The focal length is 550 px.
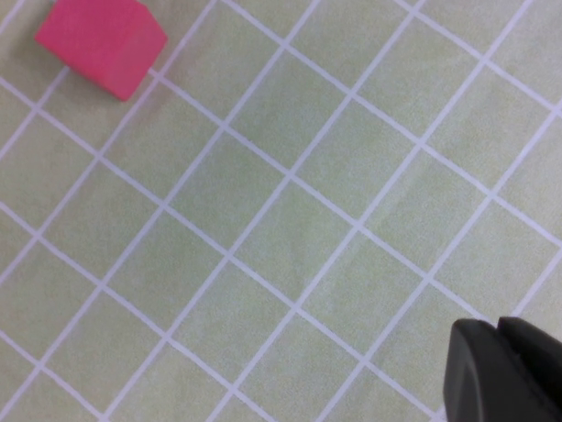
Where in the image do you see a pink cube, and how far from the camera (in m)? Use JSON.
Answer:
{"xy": [98, 42], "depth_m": 0.232}

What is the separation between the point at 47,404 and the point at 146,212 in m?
0.101

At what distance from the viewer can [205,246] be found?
0.847 feet

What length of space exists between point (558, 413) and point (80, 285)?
0.228 meters

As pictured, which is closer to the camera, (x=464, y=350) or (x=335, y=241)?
(x=464, y=350)

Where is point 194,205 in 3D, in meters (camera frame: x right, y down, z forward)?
(-0.041, -0.003, 0.260)

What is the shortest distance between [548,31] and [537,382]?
0.213m

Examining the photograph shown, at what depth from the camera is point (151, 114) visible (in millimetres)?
264

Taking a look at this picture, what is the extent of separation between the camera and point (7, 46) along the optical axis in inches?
10.69

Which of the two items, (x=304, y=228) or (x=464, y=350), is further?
(x=304, y=228)

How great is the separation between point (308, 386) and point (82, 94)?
0.571ft

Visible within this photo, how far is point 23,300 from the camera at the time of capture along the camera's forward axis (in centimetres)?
26.3

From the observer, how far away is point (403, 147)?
0.836ft

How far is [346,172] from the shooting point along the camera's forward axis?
256mm

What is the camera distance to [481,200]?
0.251 m

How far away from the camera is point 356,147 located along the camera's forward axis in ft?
0.841

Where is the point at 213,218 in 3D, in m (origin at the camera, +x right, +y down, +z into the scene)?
(-0.032, 0.004, 0.259)
